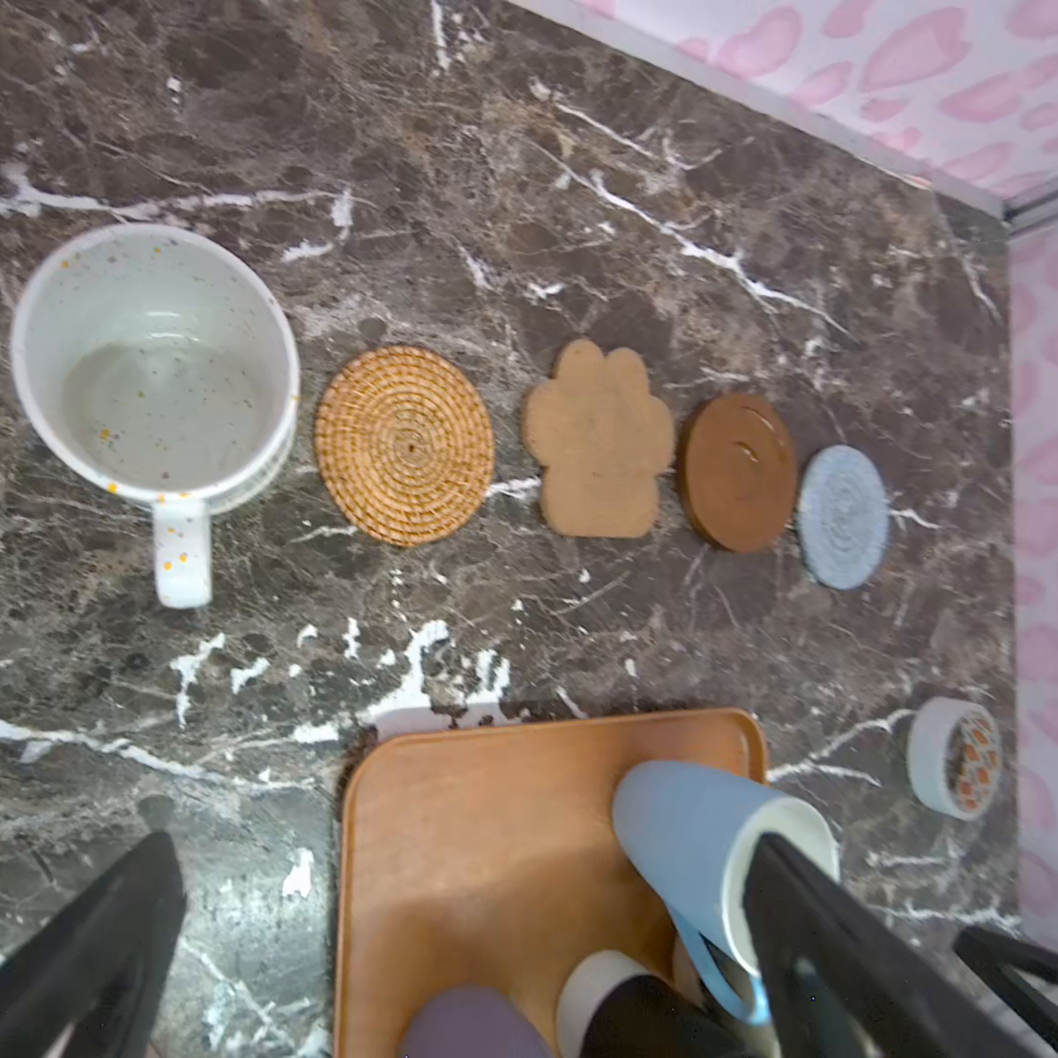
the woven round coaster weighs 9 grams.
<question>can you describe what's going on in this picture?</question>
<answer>a few flat pieces that look like coasters are lined up on a dark marbled surface with white veins, next to a speckled mug. below them is a brown tray with some cups on it, and there's a pink and white patterned surface along the right side. dark gripper parts poke in at the bottom.</answer>
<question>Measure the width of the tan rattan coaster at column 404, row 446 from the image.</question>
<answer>106 millimetres</answer>
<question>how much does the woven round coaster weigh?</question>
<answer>it weighs 9 grams.</answer>
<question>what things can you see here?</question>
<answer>there's a speckled white mug, a row of coaster-like pieces, a brown tray with cups on it, a small white round thing with an orange pattern and some dark gripper parts.</answer>
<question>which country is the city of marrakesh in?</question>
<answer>marrakesh is in morocco.</answer>
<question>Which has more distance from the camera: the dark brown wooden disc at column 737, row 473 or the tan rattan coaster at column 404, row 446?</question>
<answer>the dark brown wooden disc</answer>
